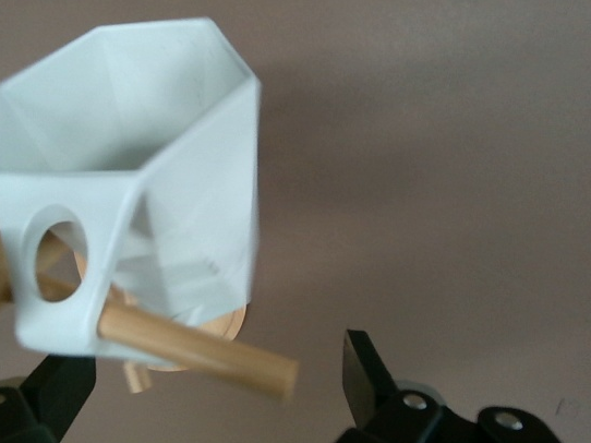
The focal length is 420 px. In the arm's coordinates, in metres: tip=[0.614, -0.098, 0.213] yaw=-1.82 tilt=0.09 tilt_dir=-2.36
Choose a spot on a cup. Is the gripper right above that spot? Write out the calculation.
Cup: at (149, 169)
Spot straight below the gripper: (215, 233)
Offset right in the picture: about -0.016 m
Offset up in the picture: about 0.076 m
Picture right, in the arm's axes = (cos(yaw), sin(yaw)) = (cos(-1.82), sin(-1.82)) = (-0.247, -0.969)
Picture up, in the arm's axes = (-sin(yaw), cos(yaw)) = (0.969, -0.247)
Move = offset right * picture right + offset up * picture up = -0.016 * (-0.247, -0.969) + 0.076 * (0.969, -0.247) = (0.078, -0.003) m
Target = tip + move = (0.614, -0.098) + (0.078, -0.003) = (0.692, -0.101) m
Length of the move = sqrt(0.078^2 + (-0.003)^2) = 0.078 m
Lined up (within 0.02 m)? 0.078 >= 0.02, so no
